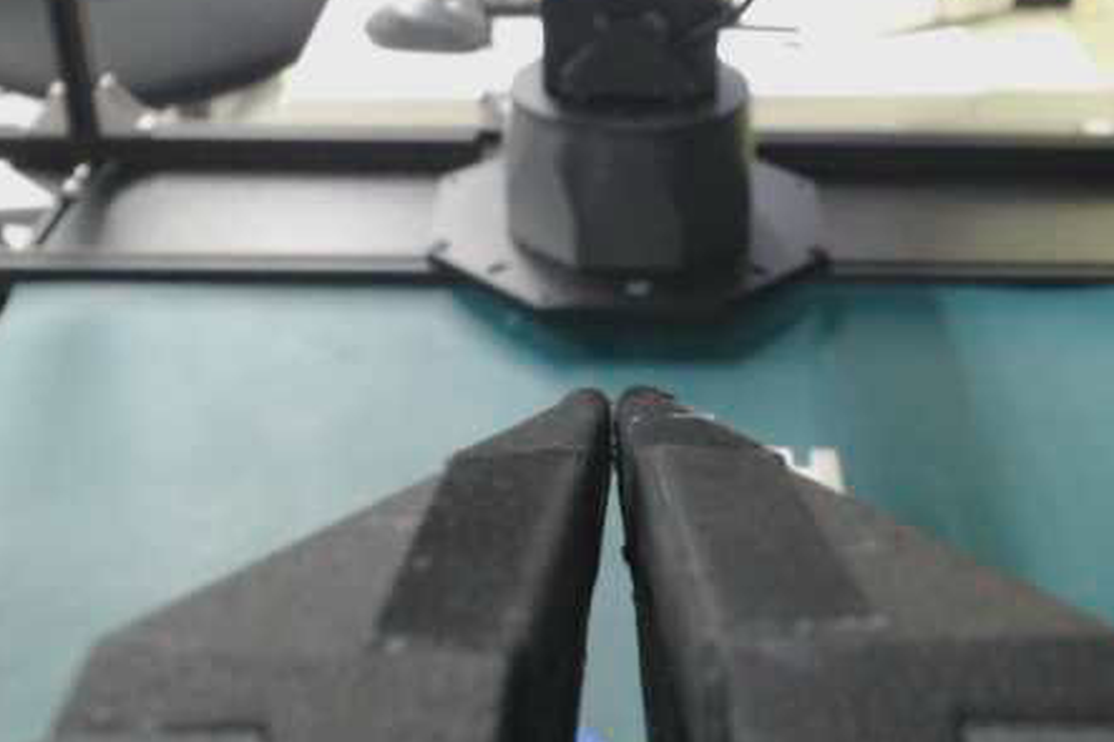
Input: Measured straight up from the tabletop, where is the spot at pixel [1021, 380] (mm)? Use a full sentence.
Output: Relative to the tabletop, the height of the spot at pixel [1021, 380] is 0 mm.
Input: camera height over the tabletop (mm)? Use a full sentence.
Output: The lens's height over the tabletop is 339 mm.
